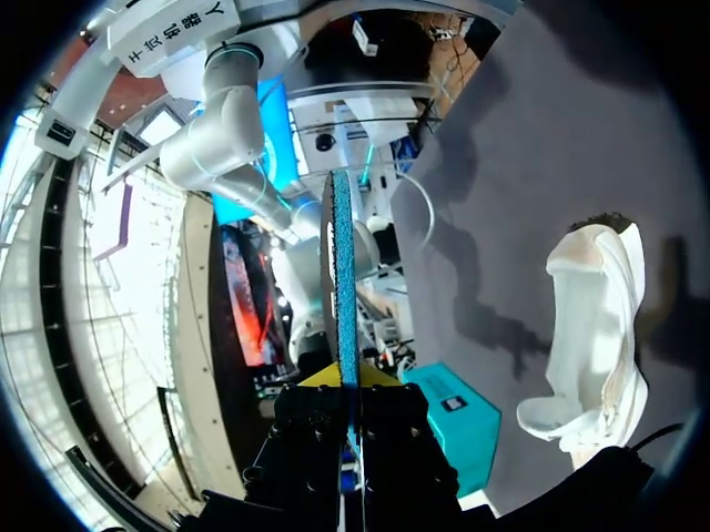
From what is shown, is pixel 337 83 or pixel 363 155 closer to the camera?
pixel 337 83

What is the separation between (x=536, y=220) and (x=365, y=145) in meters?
3.906

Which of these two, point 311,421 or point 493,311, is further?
point 493,311

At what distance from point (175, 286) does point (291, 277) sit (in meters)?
5.661

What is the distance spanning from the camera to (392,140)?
2.053 m

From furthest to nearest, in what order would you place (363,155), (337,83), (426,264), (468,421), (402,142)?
(363,155) → (402,142) → (337,83) → (426,264) → (468,421)

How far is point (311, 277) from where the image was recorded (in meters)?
0.346

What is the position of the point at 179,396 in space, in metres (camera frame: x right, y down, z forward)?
(-4.010, 2.881, 3.720)

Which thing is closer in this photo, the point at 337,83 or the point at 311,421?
the point at 311,421

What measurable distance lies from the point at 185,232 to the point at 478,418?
20.482 ft

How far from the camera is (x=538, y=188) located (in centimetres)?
22.8

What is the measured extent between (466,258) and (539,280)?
0.218 metres

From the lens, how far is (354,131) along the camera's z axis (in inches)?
104.60

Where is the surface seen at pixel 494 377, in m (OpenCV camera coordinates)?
(0.299, 0.225, 0.396)

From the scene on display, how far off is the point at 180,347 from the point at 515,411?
19.255ft

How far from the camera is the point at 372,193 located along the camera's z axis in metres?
4.681

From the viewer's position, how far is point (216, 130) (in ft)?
0.852

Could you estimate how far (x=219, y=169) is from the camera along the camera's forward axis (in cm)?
31.5

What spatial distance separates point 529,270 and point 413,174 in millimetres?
496

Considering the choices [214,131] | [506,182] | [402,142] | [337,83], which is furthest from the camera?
[402,142]

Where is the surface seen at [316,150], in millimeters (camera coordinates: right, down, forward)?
(-605, -2013, 3503)

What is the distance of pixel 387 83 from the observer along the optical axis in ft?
4.421

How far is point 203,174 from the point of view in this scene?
0.311 meters
